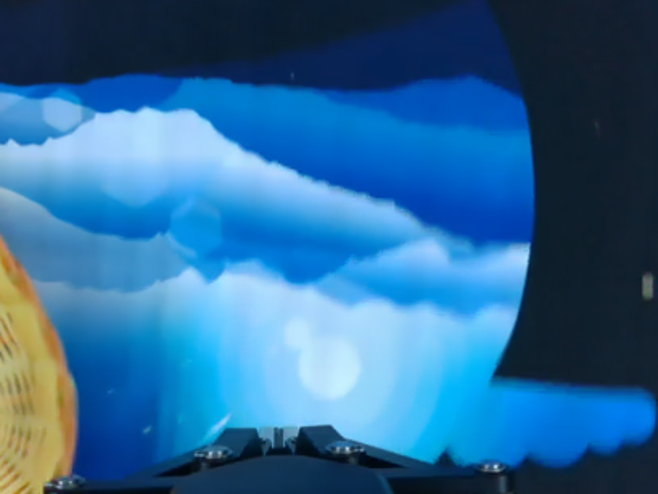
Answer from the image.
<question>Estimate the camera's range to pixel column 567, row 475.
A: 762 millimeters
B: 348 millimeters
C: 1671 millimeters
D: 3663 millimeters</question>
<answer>B</answer>
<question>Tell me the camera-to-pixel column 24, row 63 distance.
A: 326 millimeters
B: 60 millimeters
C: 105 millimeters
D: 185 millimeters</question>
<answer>A</answer>
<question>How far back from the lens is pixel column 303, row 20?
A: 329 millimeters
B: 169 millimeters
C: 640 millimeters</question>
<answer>A</answer>
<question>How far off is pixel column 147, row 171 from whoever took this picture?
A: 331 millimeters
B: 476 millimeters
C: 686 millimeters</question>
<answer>A</answer>
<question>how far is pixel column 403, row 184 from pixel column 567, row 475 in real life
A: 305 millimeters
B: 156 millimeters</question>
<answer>B</answer>
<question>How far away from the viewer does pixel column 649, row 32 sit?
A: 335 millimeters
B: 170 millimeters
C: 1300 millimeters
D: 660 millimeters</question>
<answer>A</answer>
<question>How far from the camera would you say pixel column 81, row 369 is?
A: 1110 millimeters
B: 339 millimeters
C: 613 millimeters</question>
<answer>B</answer>
